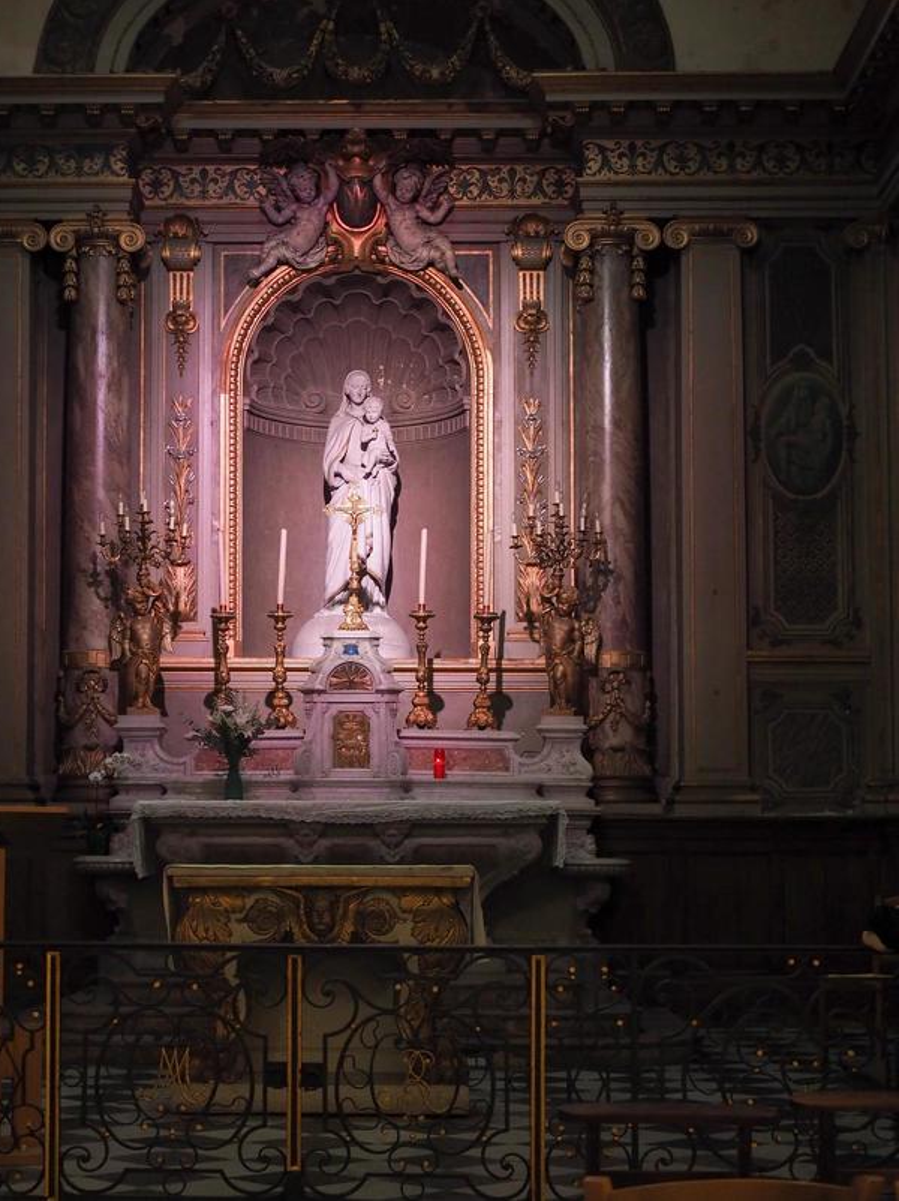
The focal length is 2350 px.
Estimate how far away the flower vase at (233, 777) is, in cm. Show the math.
Opposite edges: (234, 753), (233, 800)
Actual size ~ 28.7 cm
Size in the image = sqrt((234 - 233)**2 + (800 - 753)**2) = 47 px
Depth = focal length * actual size / size in the image = 2350 * 28.7 / 47 = 1435.0 cm
